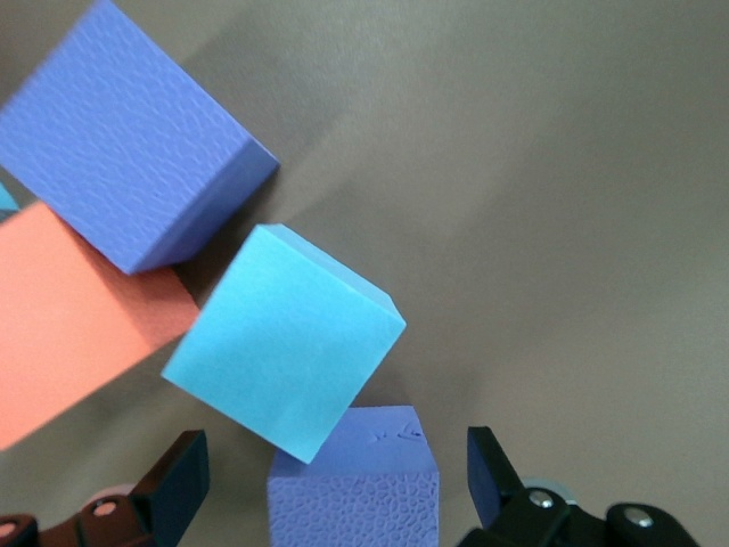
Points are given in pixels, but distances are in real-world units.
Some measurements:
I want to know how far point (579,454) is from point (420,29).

21.6 cm

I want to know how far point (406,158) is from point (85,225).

12.7 cm

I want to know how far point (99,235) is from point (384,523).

13.4 cm

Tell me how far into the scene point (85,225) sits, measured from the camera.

13.9 cm

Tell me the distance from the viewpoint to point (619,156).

20.3 cm

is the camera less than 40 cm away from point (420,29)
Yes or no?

yes

